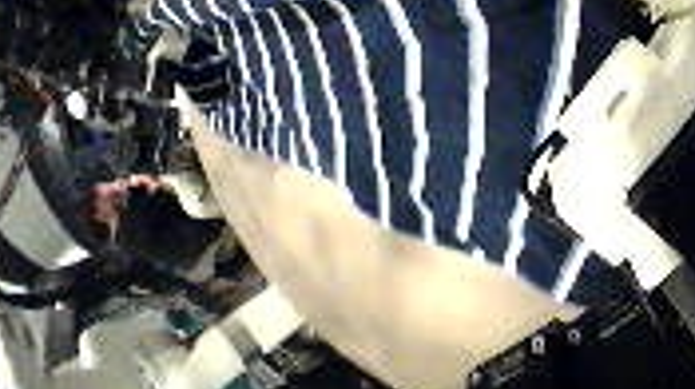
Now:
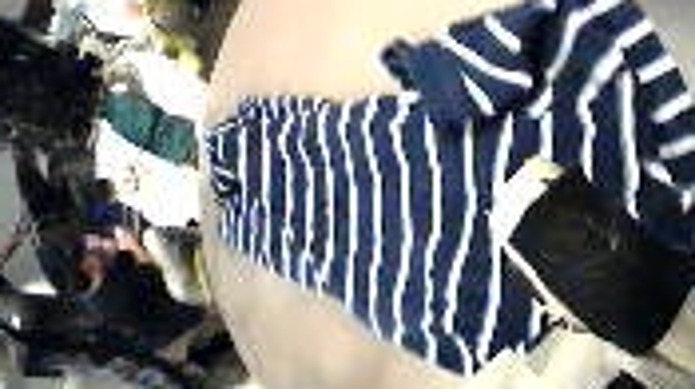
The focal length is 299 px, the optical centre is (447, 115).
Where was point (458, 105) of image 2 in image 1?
moved
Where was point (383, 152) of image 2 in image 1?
moved
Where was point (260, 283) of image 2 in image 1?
[255, 172]
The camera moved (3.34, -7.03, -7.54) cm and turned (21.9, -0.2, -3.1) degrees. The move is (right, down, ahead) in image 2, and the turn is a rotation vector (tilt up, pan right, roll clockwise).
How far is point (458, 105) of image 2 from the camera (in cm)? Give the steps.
Same point in image 1: it moved, so can't triangulate
Estimated depth ≈ 17.8 cm
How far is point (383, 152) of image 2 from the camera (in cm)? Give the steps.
Same point in image 1: it moved, so can't triangulate
Estimated depth ≈ 24.3 cm
